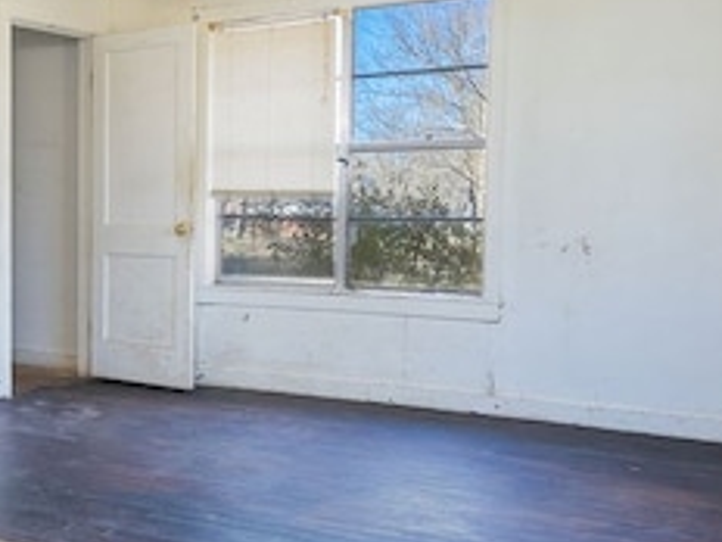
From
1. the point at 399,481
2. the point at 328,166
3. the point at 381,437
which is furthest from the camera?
the point at 328,166

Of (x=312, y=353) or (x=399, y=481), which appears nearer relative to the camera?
(x=399, y=481)

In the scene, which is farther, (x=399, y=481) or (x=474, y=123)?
(x=474, y=123)

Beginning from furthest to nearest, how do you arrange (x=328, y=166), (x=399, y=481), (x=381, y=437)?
(x=328, y=166), (x=381, y=437), (x=399, y=481)

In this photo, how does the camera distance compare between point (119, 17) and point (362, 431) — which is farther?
point (119, 17)

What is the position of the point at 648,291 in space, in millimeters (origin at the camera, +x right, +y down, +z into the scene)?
(1342, 99, 5455)

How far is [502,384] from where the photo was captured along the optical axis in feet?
18.9

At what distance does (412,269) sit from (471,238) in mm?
382

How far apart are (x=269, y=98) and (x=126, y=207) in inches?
45.4

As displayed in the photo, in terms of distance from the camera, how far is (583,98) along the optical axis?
219 inches

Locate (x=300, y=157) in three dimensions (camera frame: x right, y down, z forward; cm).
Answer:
(-38, -67, 616)

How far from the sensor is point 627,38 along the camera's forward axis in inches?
215

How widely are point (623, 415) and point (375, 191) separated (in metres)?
1.76

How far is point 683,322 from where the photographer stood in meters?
5.40

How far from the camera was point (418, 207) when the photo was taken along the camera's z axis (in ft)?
19.7

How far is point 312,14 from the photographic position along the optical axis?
6.12 metres

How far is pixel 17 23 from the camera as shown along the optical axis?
595cm

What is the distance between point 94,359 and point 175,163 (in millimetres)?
1422

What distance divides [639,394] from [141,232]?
9.76ft

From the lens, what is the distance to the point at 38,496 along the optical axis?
3.84 m

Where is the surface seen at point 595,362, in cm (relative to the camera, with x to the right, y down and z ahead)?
(113, 46, 557)

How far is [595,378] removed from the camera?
220 inches

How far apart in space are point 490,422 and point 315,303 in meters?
1.22
